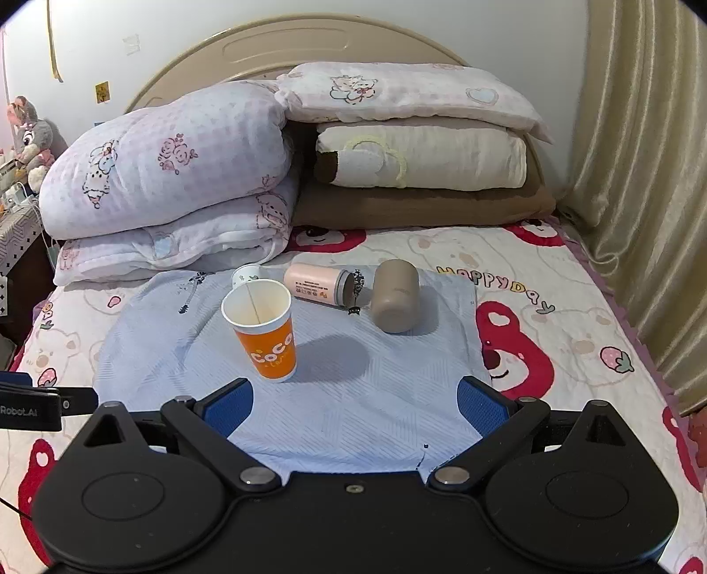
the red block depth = not in frame
brown cup in frame = yes
